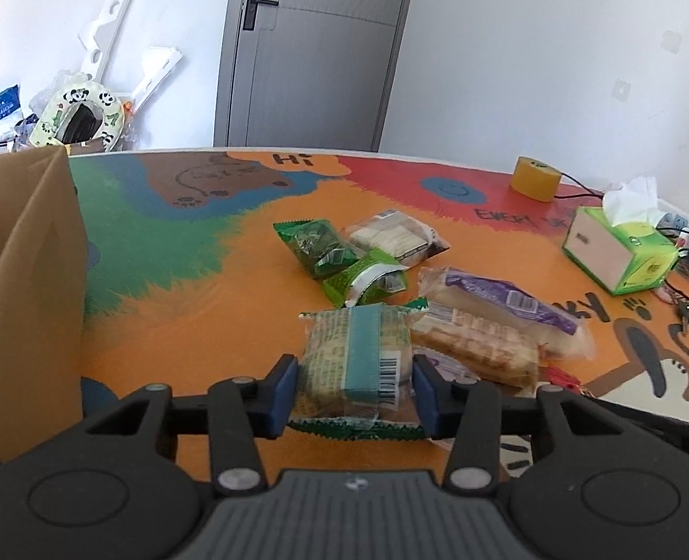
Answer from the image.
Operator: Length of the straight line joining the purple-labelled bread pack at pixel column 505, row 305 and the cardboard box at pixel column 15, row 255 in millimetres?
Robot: 267
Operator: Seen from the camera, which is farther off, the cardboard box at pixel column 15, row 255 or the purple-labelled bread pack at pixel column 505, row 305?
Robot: purple-labelled bread pack
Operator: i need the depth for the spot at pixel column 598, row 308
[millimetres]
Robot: 319
